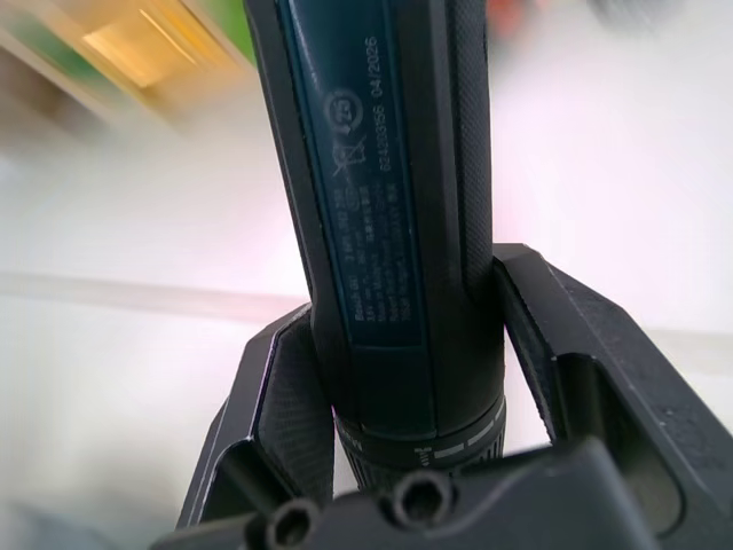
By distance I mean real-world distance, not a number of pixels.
- I want to know how far pixel (388, 438) is from pixel (521, 293). A rough figure will do.
- 4 cm
- how far away is pixel (251, 372) from the camera in this shot
A rough figure will do.
- 7 cm
- Measure the straight-line distance from pixel (294, 194) to pixel (359, 329). A rough figure will do.
- 2 cm
- What distance separates pixel (463, 374) from pixel (251, 372)? A rough figure will do.
- 4 cm
